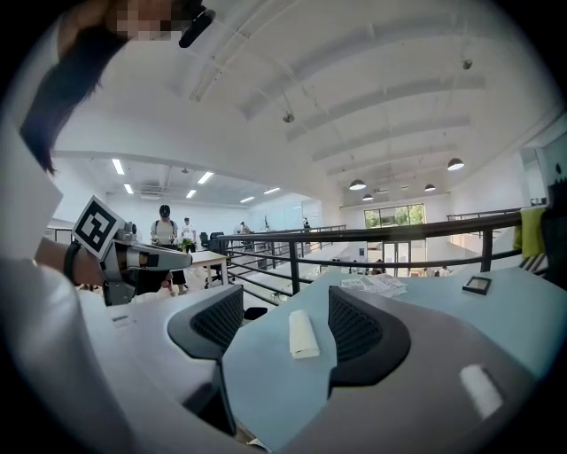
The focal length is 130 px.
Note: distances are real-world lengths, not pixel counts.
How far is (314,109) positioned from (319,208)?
3706mm

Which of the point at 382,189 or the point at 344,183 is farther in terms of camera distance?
the point at 344,183

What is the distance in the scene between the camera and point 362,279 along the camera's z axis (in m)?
0.534

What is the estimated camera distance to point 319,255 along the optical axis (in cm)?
455.7

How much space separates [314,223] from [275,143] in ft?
11.588

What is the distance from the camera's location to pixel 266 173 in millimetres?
3068

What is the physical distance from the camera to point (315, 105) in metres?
2.282

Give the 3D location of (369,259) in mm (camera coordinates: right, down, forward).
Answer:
(4224, 1886, 5780)

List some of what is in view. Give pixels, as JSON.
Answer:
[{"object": "wooden table", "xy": [202, 257]}, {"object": "glasses case", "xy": [302, 333]}]

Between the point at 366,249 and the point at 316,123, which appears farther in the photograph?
the point at 366,249

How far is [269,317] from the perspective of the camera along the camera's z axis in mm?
398

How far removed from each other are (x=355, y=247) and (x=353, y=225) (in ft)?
3.713

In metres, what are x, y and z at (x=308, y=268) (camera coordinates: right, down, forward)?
(0.719, 1.391, 3.772)

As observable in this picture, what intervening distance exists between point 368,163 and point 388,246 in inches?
168.50

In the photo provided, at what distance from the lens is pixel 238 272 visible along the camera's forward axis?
2.708 metres

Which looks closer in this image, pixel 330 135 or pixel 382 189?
pixel 330 135

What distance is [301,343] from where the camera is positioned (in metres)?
0.241

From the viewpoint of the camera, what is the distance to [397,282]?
430mm
